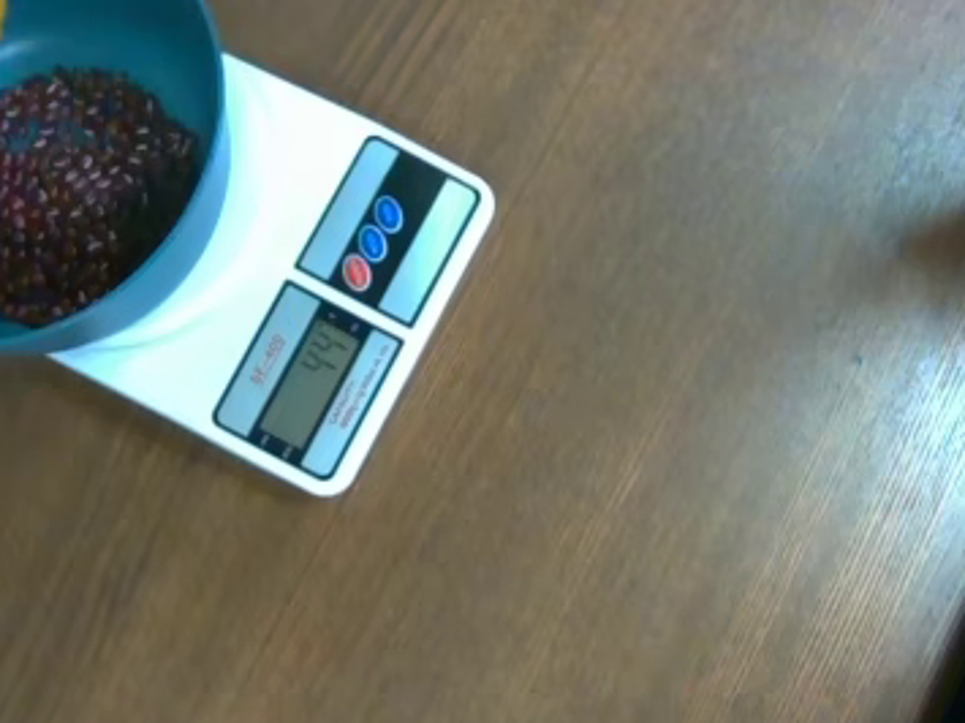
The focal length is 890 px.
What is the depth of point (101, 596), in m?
0.376
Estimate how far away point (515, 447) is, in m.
0.378
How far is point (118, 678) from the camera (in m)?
0.371
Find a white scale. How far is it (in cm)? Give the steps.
Position in the image: (267, 360)
Edges: (197, 432), (364, 118)
Span in the image = sqrt((364 - 197)^2 + (432 - 118)^2) = 356 px
True span: about 15.2 cm
Depth = focal length * true span / span in the image = 890 * 15.2 / 356 = 38.0 cm
